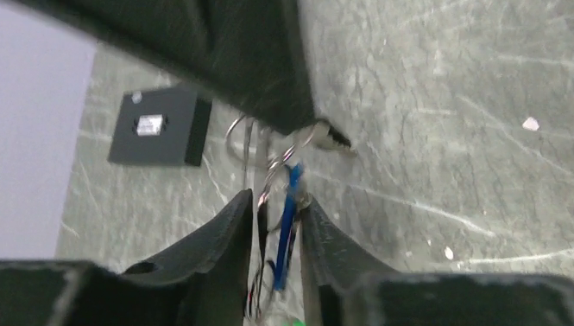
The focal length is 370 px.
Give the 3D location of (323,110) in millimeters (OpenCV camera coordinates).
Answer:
(35, -51, 357)

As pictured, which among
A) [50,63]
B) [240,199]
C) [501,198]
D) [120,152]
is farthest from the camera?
[50,63]

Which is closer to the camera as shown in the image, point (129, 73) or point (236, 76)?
point (236, 76)

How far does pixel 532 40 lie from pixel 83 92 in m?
0.657

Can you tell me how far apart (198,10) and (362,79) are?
0.276m

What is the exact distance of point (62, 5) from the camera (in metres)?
0.071

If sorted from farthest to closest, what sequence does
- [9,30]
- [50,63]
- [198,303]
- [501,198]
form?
[50,63] → [9,30] → [501,198] → [198,303]

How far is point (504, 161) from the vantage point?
259mm

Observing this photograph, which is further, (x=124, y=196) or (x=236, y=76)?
(x=124, y=196)

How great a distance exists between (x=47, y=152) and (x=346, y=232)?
51.6cm

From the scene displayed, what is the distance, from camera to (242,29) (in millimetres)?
87

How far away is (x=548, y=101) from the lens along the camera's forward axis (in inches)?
9.92

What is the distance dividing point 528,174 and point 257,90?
231mm

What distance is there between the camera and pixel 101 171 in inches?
21.89

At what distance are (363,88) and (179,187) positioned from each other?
0.248 metres

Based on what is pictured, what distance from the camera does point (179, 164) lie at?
0.431 meters

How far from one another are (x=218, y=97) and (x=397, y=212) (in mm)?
232

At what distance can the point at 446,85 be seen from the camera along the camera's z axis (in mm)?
294

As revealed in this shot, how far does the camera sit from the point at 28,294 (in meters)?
0.033

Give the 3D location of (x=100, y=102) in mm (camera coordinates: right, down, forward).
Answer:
(-305, -99, 609)

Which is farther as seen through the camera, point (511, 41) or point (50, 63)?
point (50, 63)

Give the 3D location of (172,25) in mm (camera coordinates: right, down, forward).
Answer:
(-25, -30, 82)

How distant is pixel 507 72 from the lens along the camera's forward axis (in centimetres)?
27.1
